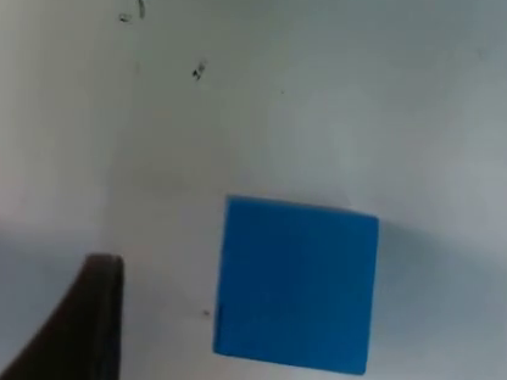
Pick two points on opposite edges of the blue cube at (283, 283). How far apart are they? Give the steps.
Real span ≈ 4.8 cm
Endpoints: (219, 277), (372, 293)
Apparent span = sqrt((372 - 219)^2 + (293 - 277)^2) = 154 px
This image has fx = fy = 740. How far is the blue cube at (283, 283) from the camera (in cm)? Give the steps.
Depth = focal length * real span / apparent span = 740 * 4.8 / 154 = 23.1 cm
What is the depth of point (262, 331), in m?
0.24
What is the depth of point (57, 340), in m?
0.09
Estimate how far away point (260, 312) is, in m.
0.24
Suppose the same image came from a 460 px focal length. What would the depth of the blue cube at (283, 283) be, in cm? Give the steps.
Depth = focal length * real span / apparent span = 460 * 4.8 / 154 = 14.3 cm
